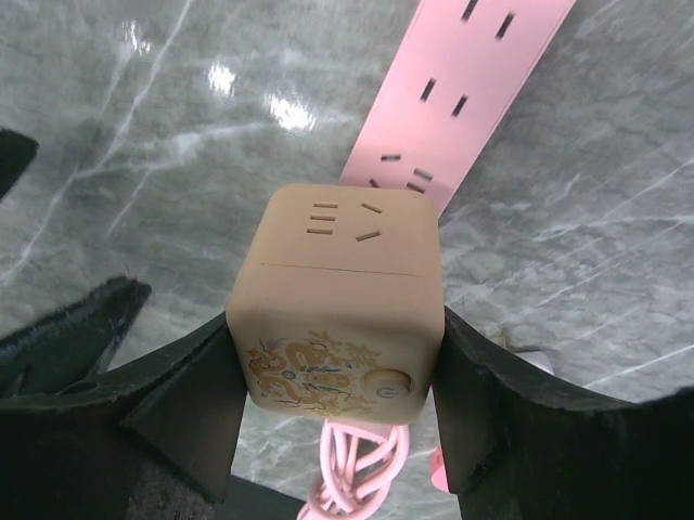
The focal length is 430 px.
What's the depth to point (423,166) (centimeters)? Digits only.
16.4
What's the range from the camera to point (613,238) (centimeters)? Digits only.
20.4
Along the viewing direction, how far away is point (476,326) (centimeters)? Digits only.
24.1
How far is it from point (598,68) over to point (476,326) (centimeters)? Digits only.
13.9
How far is point (305,338) away from point (613,238) (centimeters)? Digits only.
17.0
What is the range offset of point (598,68) behind point (305,338) (centimeters)? Digits only.
5.8
Tell me if point (221,271) is beyond 51 cm from the camera. Answer yes or no.
no
Taking depth into account, what's the distance between point (423,166) and point (221,271) (centimeters)? Digits only.
13.3
